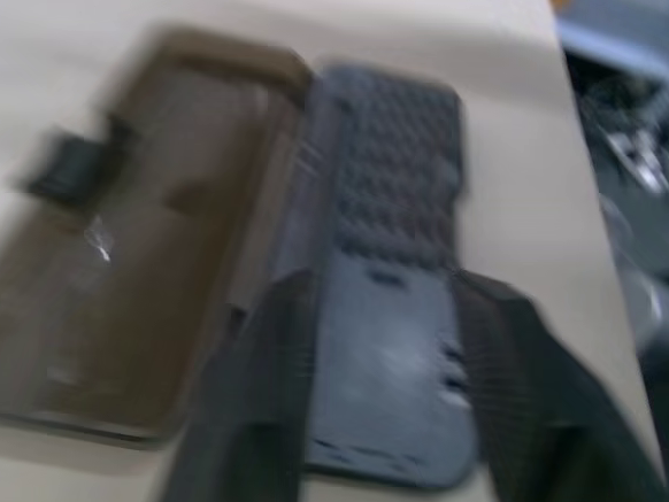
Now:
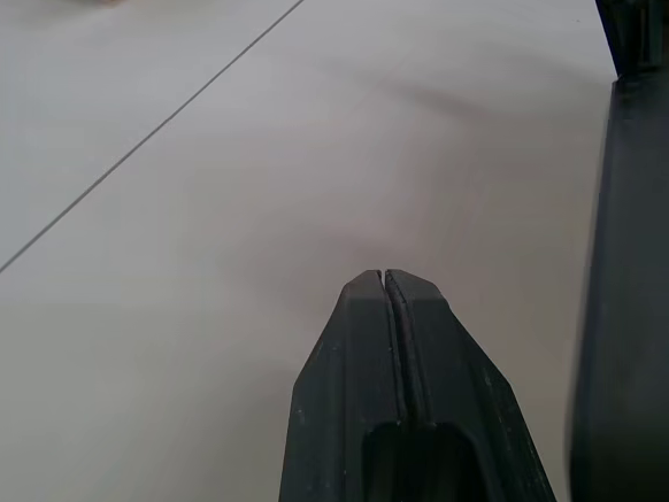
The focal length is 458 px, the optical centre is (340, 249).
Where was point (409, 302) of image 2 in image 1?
on the gripper
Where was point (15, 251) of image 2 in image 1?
out of view
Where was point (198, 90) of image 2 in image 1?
out of view
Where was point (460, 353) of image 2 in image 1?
on the gripper
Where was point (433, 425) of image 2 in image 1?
on the gripper
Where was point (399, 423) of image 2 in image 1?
on the gripper
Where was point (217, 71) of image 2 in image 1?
out of view
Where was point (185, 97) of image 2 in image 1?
out of view
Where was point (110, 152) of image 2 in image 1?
out of view
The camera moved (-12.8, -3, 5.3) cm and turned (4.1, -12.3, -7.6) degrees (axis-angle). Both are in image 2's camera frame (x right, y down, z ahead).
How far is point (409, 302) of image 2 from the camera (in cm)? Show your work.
Match in image 1: it moves with the camera, so can't triangulate
Depth ~ 7.4 cm
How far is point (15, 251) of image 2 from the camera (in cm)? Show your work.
Match in image 1: out of view, so can't triangulate
Depth ~ 14.6 cm
